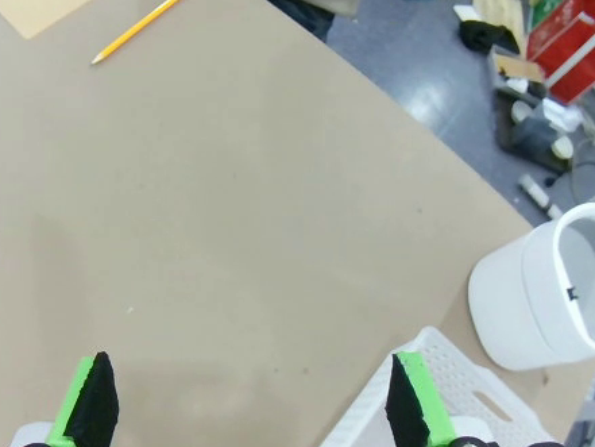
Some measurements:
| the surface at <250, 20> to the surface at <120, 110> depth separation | 3 inches |
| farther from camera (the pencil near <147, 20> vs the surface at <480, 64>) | The surface at <480, 64> |
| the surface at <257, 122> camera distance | 19 inches |
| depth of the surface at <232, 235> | 17 inches |
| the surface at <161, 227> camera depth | 17 inches |
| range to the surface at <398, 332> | 18 inches |
